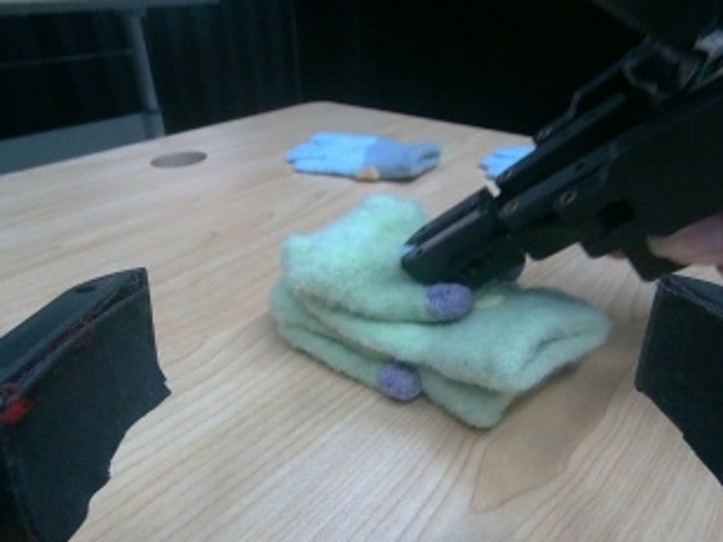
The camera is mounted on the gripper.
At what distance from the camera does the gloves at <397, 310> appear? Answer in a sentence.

It's roughly 184 millimetres from the lens.

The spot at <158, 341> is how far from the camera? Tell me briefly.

About 221 millimetres.

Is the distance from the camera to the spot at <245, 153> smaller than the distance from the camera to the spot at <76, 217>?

No

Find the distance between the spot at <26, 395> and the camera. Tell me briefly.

59 millimetres from the camera.

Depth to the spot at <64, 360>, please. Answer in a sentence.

That's 66 millimetres.

